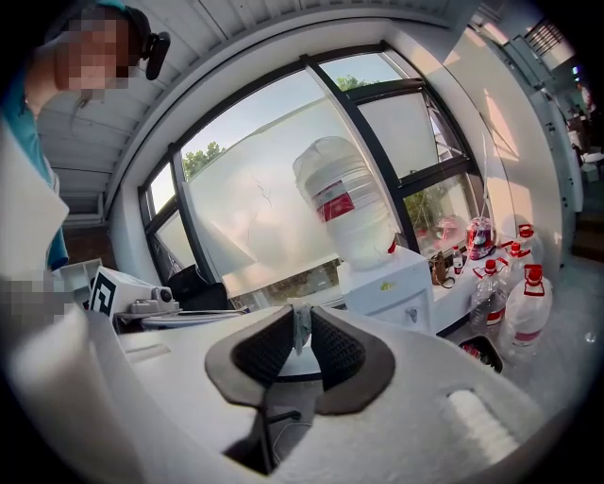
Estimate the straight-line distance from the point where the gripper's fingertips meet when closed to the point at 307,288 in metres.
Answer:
1.20

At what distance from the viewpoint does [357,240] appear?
42.8cm

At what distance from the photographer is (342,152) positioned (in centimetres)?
40.1

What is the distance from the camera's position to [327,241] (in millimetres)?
1033

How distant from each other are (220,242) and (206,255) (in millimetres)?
209

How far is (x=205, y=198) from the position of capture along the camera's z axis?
3.877 ft

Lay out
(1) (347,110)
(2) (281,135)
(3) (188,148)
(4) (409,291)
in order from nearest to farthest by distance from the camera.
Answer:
(4) (409,291) < (1) (347,110) < (2) (281,135) < (3) (188,148)

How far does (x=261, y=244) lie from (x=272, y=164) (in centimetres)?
63.5

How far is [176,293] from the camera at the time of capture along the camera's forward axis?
29.30 inches

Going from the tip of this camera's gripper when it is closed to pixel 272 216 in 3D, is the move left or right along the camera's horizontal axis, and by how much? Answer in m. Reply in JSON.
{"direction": "left", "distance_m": 0.221}

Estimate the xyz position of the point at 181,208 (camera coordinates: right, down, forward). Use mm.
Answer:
(-1168, -297, 1132)

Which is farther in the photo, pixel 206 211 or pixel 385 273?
pixel 206 211

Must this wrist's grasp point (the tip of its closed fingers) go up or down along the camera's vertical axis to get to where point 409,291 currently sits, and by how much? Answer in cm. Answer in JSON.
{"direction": "down", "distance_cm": 11.3}

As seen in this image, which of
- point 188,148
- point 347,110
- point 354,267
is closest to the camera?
point 354,267

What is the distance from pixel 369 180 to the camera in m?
0.41

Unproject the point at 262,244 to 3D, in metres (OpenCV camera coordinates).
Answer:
(-0.315, 0.043, 1.127)

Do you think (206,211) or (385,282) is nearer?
(385,282)

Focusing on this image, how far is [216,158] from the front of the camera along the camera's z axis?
1112mm

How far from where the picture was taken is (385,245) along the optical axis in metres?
0.41

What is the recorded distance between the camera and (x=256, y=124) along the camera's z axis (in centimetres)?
100.3

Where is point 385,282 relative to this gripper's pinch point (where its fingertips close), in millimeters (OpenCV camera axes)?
(258, 76, 276)

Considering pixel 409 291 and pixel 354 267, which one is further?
pixel 354 267

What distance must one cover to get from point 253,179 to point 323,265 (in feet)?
2.92

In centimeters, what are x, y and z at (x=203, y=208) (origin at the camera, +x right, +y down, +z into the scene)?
(-94.6, -29.3, 119.8)

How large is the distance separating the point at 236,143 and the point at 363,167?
46.60 inches

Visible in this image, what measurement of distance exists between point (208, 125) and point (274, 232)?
4.450 feet

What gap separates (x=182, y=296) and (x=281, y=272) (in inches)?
29.48
